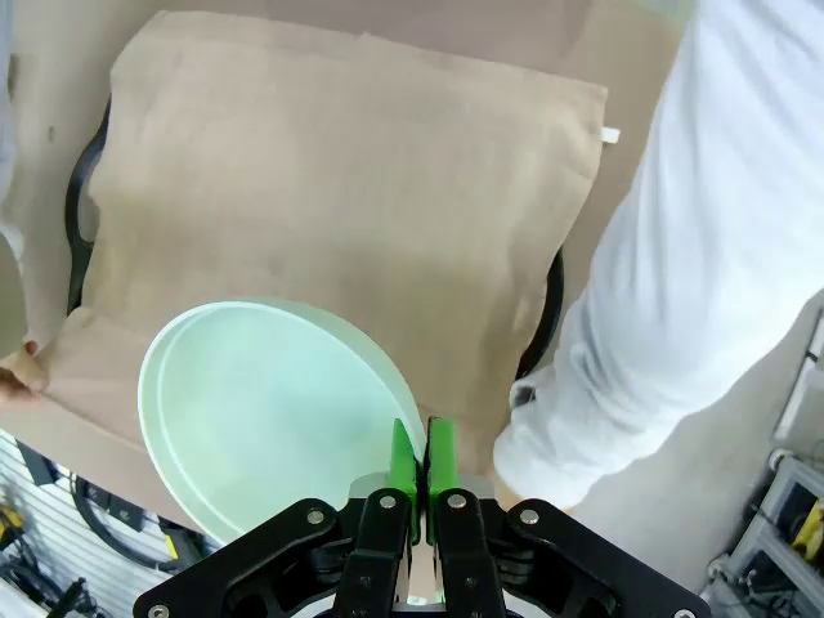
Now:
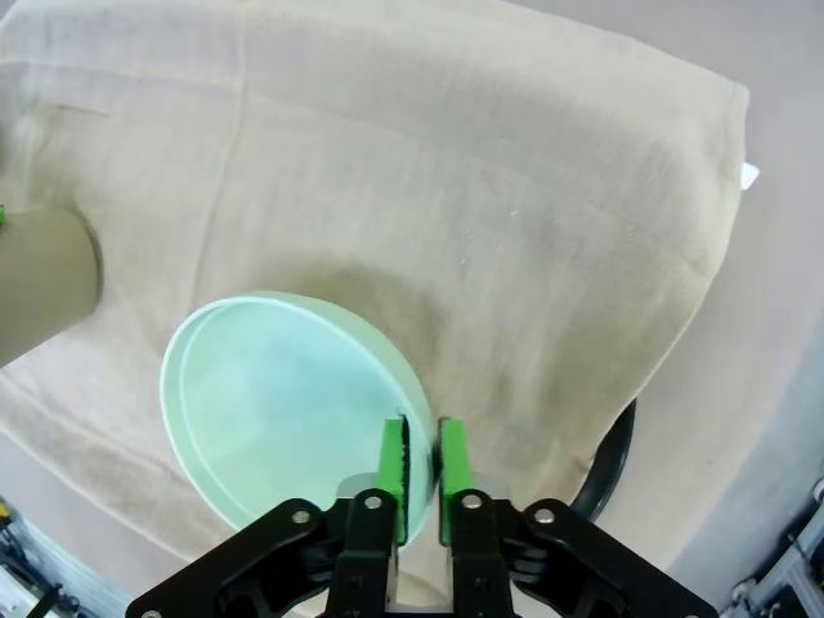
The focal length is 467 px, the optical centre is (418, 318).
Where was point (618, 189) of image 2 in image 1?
[535, 143]
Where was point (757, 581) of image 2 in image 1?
[730, 554]
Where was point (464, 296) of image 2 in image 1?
[461, 204]
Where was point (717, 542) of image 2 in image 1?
[683, 520]
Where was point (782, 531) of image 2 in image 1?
[744, 503]
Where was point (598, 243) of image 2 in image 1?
[528, 171]
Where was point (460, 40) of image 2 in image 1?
[451, 74]
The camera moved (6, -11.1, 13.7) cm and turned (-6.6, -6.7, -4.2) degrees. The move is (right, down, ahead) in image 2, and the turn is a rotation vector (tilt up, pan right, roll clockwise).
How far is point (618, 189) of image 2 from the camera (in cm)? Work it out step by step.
Match in image 1: (535, 143)
Lens distortion: too large to triangulate
Depth ≈ 16.1 cm
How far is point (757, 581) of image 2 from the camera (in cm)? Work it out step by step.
Match in image 1: (730, 554)
Lens distortion: too large to triangulate
Depth ≈ 123.1 cm
